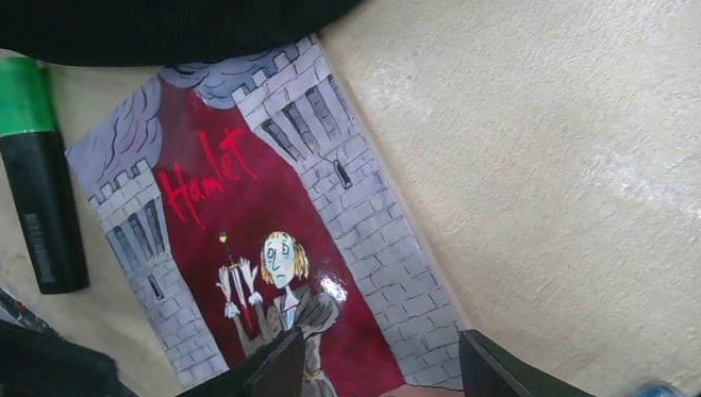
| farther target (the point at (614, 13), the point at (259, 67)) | point at (259, 67) |
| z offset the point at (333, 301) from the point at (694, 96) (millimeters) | 47 |
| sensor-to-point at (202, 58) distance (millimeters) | 182 |
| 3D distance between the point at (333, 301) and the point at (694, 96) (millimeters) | 136 |
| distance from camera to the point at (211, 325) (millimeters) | 198 |
